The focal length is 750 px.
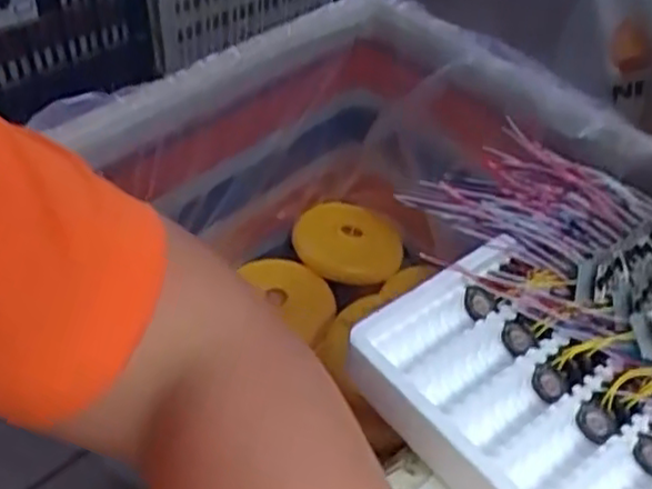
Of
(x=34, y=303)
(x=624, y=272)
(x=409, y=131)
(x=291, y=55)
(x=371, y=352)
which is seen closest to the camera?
(x=34, y=303)

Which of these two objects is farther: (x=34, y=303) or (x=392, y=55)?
(x=392, y=55)

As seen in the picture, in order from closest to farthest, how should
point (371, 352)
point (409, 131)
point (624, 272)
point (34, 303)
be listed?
point (34, 303), point (371, 352), point (624, 272), point (409, 131)

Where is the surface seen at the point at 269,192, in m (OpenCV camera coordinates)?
(-0.090, -0.083, 1.197)

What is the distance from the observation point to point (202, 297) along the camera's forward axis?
274 mm

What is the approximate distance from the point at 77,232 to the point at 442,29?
86.8 centimetres

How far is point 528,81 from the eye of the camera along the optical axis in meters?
0.985

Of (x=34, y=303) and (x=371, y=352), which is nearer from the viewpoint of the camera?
(x=34, y=303)

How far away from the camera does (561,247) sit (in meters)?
0.484

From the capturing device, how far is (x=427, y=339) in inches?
17.82

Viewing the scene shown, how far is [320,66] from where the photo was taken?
0.996 m

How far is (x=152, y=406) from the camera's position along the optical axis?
256 mm

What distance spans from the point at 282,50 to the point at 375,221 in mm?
369

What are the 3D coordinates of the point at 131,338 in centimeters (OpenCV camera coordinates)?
(-6.1, 3.0, 23.7)

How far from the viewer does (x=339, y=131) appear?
1.226 metres

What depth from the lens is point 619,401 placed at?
0.411 m

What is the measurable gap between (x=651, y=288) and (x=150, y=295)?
320 mm

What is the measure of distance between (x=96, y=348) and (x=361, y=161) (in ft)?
3.373

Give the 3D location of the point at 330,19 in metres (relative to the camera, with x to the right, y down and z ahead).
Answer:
(0.006, -0.312, 1.037)

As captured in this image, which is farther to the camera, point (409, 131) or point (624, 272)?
point (409, 131)

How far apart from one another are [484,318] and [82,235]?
284 millimetres

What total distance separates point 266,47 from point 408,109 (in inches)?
9.13

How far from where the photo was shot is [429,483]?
40.7 centimetres
